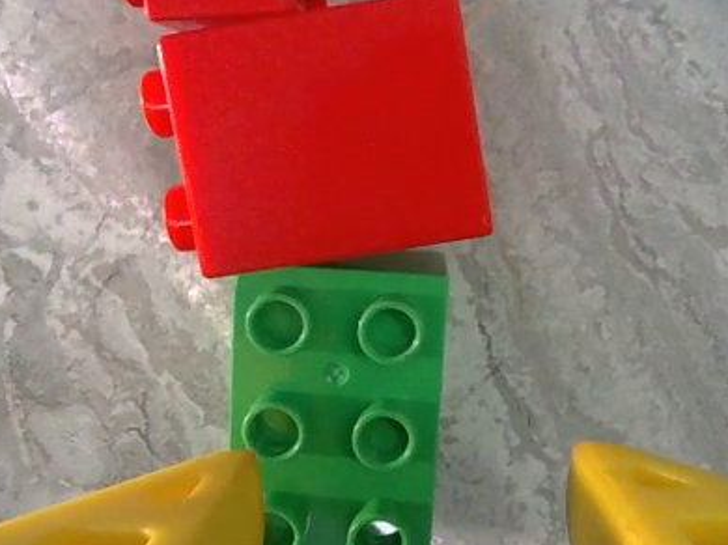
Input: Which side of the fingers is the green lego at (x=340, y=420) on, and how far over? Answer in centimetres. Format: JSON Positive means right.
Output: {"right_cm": -1.1}
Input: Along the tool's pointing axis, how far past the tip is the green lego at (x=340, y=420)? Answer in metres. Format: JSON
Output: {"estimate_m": 0.016}
